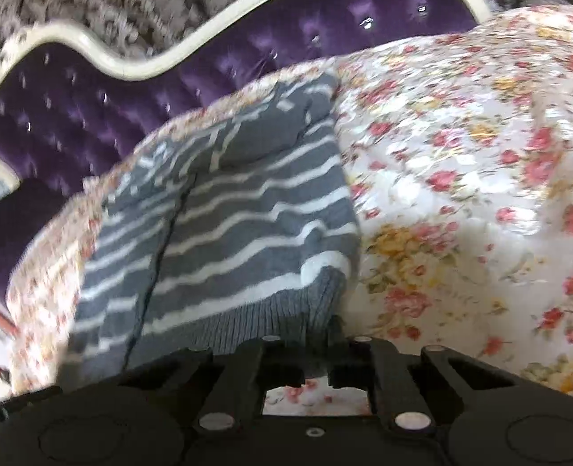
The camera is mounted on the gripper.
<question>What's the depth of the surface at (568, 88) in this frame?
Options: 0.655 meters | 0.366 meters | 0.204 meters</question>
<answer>0.204 meters</answer>
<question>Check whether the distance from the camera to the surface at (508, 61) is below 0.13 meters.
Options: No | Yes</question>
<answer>No</answer>
